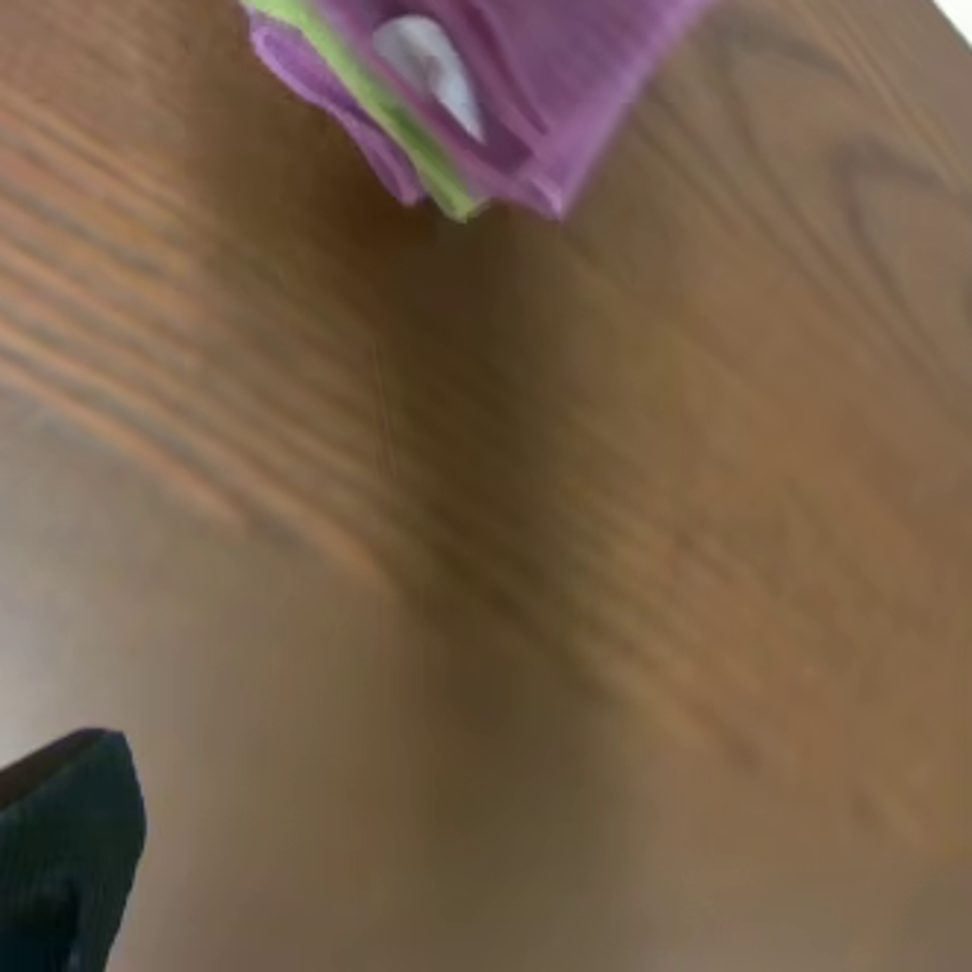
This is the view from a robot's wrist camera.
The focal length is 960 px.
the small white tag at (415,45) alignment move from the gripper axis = 1.5 in to the left and 2.2 in up
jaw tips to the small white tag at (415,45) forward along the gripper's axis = 7.6 in
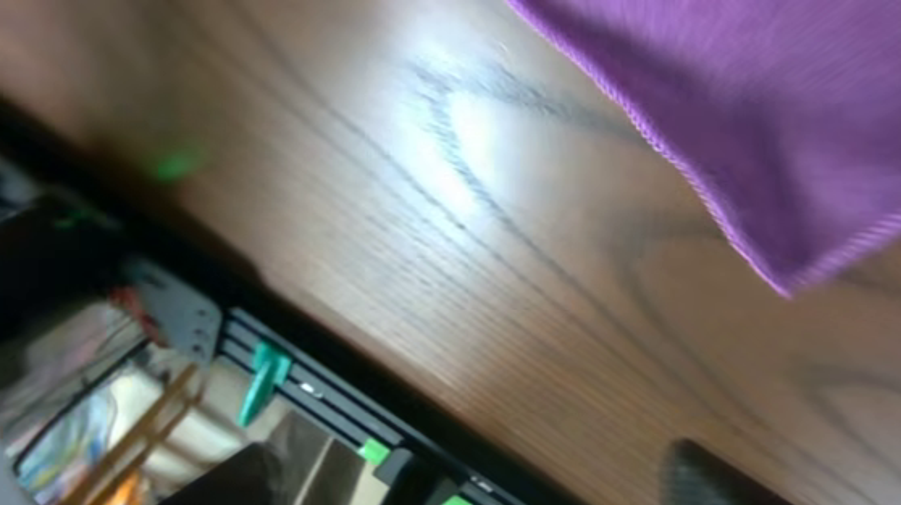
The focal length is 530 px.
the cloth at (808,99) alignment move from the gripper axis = 4.4 in to the right and 2.2 in up
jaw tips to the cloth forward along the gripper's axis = 4.3 in
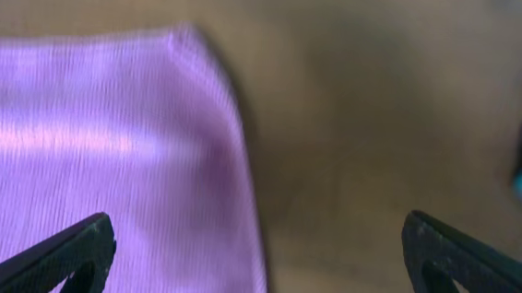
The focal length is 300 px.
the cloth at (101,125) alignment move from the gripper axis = 3.2 in to the left and 0.2 in up
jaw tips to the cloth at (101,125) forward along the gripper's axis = 2.8 in
